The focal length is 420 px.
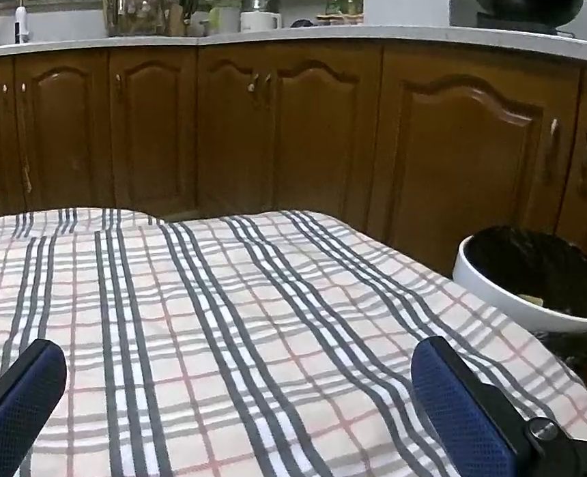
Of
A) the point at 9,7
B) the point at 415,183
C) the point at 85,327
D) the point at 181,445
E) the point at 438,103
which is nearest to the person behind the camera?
the point at 181,445

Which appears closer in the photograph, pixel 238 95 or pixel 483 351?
pixel 483 351

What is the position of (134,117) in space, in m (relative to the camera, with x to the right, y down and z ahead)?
(-0.586, -0.451, 1.443)

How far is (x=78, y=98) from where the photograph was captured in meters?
1.286

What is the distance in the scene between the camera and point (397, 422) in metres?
0.233

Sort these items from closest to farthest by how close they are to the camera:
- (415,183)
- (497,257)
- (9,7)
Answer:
(497,257) → (415,183) → (9,7)

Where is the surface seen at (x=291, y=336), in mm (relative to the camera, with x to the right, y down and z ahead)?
(-1, 74, 316)

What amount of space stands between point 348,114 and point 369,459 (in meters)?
0.893

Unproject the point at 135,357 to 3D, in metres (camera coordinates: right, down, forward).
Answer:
(-0.110, 0.086, 0.276)

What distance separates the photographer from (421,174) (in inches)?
34.21

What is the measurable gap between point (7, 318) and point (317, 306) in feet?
0.867

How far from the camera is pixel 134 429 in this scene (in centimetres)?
21.4

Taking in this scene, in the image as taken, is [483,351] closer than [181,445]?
No

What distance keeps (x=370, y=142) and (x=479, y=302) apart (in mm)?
684

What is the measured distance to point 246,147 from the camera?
4.499 feet

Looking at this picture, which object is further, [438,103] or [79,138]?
[79,138]

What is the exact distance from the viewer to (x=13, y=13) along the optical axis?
1.351 meters

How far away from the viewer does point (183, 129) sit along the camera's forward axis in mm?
1589

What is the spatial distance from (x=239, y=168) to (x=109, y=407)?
1.258 metres

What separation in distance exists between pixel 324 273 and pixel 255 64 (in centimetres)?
100.8

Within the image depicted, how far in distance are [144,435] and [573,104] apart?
0.742 metres

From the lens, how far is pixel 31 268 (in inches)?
14.22

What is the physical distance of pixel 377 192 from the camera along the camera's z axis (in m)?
0.979
